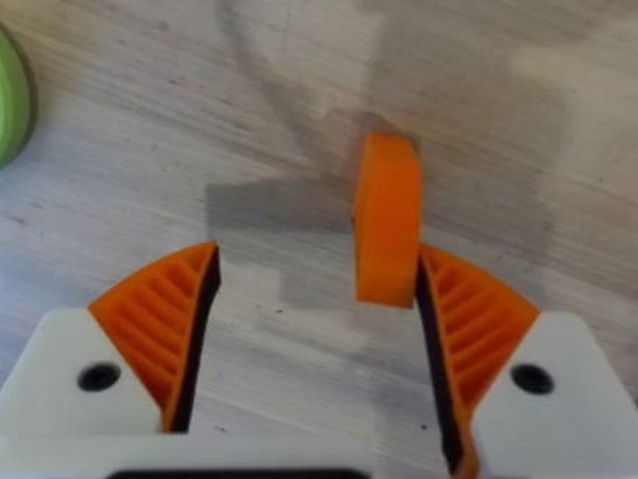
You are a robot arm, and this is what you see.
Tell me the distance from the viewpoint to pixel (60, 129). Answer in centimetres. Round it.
That's 25 cm.
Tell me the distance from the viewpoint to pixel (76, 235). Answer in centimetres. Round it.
That's 28 cm.
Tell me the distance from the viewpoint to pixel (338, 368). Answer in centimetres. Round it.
That's 31 cm.
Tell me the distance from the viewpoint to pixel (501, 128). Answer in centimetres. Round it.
That's 25 cm.
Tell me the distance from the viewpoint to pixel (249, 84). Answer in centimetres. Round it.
That's 24 cm.
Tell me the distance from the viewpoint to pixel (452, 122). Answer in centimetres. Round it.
That's 25 cm.
